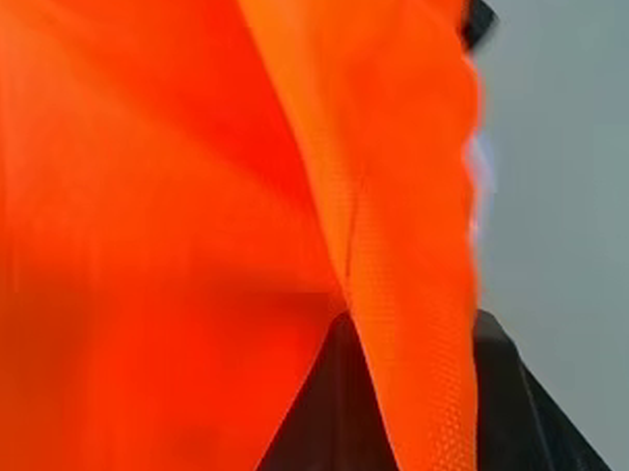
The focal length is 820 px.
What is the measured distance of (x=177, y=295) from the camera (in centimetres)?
9.2

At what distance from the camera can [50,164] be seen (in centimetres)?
8.9

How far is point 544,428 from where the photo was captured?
68mm

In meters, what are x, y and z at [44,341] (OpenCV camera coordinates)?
(-0.030, 0.012, 0.091)

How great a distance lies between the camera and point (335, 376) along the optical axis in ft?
0.233

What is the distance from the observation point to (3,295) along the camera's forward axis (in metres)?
0.089

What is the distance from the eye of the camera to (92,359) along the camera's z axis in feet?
0.301

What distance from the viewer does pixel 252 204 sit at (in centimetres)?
9.1

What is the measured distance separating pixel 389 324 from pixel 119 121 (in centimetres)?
4.1

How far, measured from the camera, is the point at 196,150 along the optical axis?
92mm

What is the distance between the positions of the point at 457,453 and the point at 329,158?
2.8 cm

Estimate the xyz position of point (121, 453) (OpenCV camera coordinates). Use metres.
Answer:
(-0.022, 0.025, 0.093)

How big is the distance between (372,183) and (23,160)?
0.039m

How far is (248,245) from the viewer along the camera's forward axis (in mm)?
91

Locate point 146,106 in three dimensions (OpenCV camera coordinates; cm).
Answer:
(-1.9, -1.4, 9.3)
